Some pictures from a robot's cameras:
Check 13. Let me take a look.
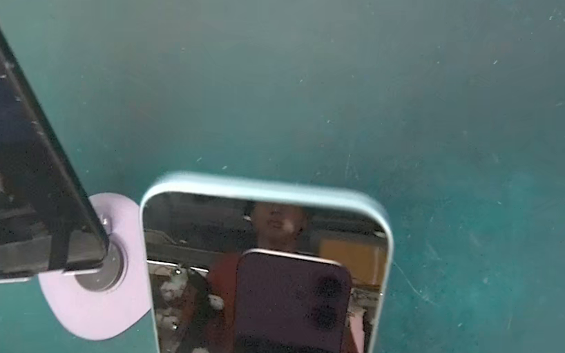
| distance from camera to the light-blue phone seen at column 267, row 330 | 0.150 m |
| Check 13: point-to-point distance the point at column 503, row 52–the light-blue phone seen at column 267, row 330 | 0.233 m |
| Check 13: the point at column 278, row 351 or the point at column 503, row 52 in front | The point at column 278, row 351 |
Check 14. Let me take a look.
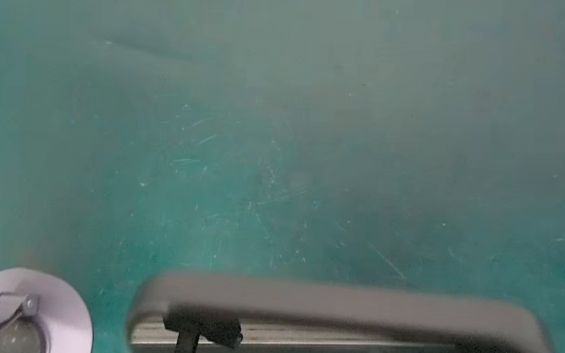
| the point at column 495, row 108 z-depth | 0.272 m |
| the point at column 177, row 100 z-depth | 0.277 m |
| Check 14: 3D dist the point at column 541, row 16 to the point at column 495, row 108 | 0.054 m |
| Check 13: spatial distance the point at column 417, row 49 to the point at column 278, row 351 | 0.215 m |
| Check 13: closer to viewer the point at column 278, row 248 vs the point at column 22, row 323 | The point at column 278, row 248 |
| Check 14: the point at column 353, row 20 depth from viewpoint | 0.287 m |
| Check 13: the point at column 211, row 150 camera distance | 0.299 m |
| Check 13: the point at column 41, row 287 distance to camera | 0.281 m |
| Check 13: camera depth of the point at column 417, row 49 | 0.309 m |
